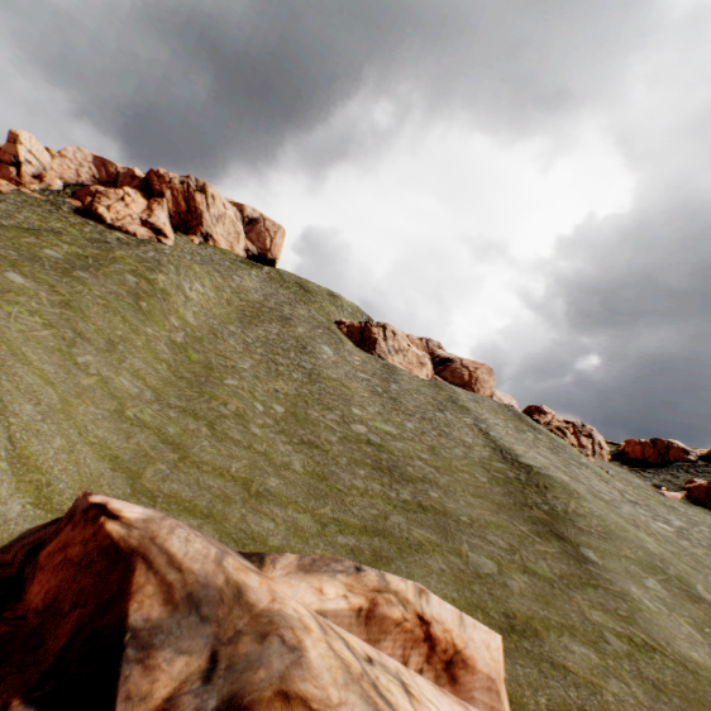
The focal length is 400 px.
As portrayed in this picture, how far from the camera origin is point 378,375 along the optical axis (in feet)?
150

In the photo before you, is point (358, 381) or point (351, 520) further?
point (358, 381)

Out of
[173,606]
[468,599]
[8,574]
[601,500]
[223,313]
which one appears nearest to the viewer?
[173,606]

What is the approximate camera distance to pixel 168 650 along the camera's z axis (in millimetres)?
5575

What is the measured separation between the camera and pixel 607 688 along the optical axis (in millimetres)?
10674

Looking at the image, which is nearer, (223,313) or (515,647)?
(515,647)

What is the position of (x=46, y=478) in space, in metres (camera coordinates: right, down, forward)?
(-8.03, 3.23, 10.37)

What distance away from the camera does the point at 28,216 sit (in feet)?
156

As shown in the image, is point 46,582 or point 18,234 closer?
point 46,582

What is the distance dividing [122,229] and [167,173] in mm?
16336

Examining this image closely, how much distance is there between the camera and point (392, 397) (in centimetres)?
3875

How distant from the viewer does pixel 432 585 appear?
1346 cm

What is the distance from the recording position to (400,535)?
1615cm

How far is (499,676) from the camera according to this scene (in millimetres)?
9315

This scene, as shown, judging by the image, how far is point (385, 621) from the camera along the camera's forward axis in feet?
27.9

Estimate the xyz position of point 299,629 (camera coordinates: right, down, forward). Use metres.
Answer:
(-0.92, 4.48, 6.43)

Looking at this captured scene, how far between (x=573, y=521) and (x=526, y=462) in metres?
8.02

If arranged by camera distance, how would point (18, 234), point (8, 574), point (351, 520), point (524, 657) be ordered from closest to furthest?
point (8, 574), point (524, 657), point (351, 520), point (18, 234)

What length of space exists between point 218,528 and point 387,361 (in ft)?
147

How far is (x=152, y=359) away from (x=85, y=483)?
11784mm

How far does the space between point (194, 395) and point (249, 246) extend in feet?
199

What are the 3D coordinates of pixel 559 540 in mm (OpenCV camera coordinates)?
(9688, 8825, 18878)

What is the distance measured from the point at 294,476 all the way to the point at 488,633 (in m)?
10.5
